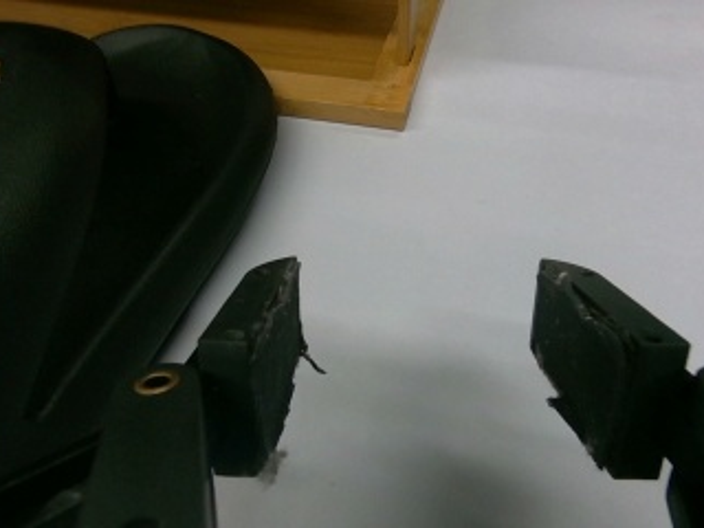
How distant is point (370, 84) from point (229, 214)?
(A) 0.246m (B) 0.096m (C) 0.060m (D) 0.154m
B
Which object lies further away from the lens, point (223, 386) or point (97, 313)?
(A) point (223, 386) (B) point (97, 313)
B
Work out how far point (414, 496) is from the camera's viewpoint.
(A) 0.871m (B) 0.120m (C) 0.232m (D) 0.450m
B
